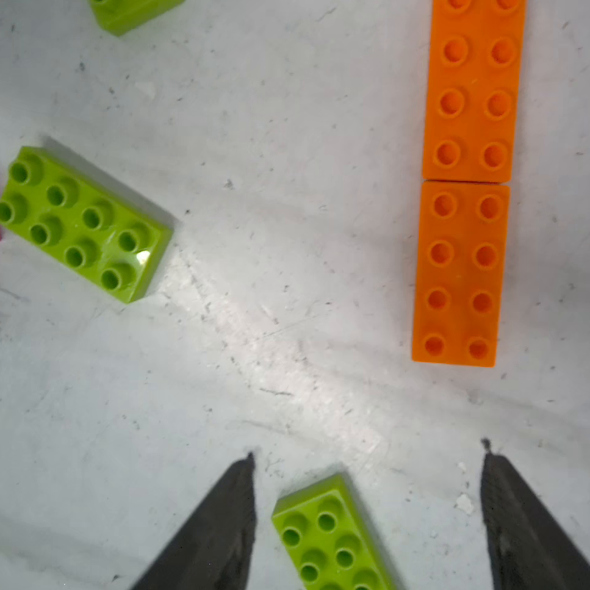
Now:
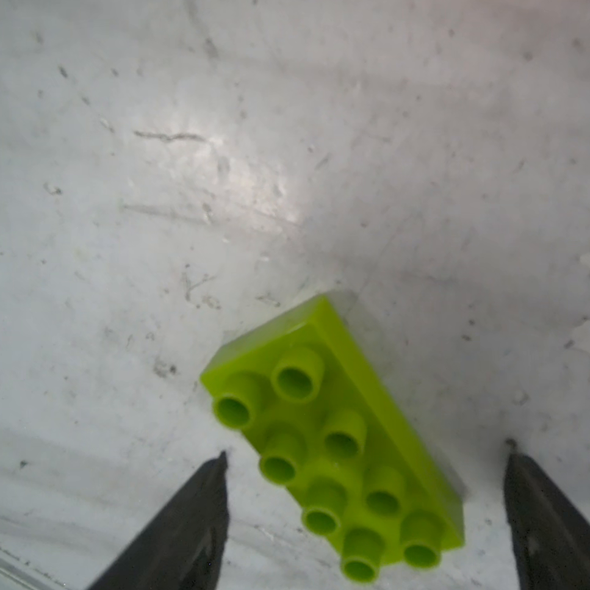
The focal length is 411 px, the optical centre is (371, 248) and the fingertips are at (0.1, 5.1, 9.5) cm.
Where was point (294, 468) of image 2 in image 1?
[317, 572]
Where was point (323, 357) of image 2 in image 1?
[339, 508]
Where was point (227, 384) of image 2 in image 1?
[288, 521]
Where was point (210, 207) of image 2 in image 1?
[290, 426]
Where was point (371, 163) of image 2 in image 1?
[369, 415]
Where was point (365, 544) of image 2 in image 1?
out of view
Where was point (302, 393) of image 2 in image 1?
[329, 528]
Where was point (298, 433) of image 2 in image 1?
[323, 553]
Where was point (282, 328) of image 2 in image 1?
[318, 492]
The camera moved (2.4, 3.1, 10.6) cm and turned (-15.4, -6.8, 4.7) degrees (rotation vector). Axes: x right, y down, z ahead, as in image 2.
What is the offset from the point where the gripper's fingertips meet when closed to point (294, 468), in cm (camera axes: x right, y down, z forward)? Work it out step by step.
In image 1: (317, 572)
Lens distortion: small
Corrected for the turn = (317, 572) rotated by (15.4, 6.8, -4.7) degrees = (389, 421)
Shift in x = 389 - 294 = 95 px
Pixels from centre = 389 - 371 = 18 px
Depth = (focal length · move right - pixels from centre · move ahead) / shift = (411 · 2.4 - 18 · 10.6) / 95 = (986.4 - 190.8) / 95 = 795.6 / 95 = 8.4 cm
Right of the camera ≈ -1.6 cm
Down from the camera ≈ 4.2 cm
Offset = (right, down, depth) - fingertips = (-1.6, 4.2, 8.4) - (0.1, 5.1, 9.5) = (-1.7, -0.9, -1.1) cm
Would closing now pinch that exact spot? maybe
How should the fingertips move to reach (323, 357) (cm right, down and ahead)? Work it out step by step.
In image 1: (339, 508)
Lens distortion: small
Corrected for the turn = (339, 508) rotated by (15.4, 6.8, -4.7) degrees = (404, 373)
Shift in x = 404 - 323 = 81 px
Pixels from centre = 404 - 371 = 33 px
Depth = (focal length · move right - pixels from centre · move ahead) / shift = (411 · 2.4 - 33 · 10.6) / 81 = (986.4 - 349.8) / 81 = 636.6 / 81 = 7.9 cm
Right of the camera ≈ -0.9 cm
Down from the camera ≈ 1.9 cm
Offset = (right, down, depth) - fingertips = (-0.9, 1.9, 7.9) - (0.1, 5.1, 9.5) = (-1.0, -3.2, -1.6) cm
Would closing now pinch that exact spot? no
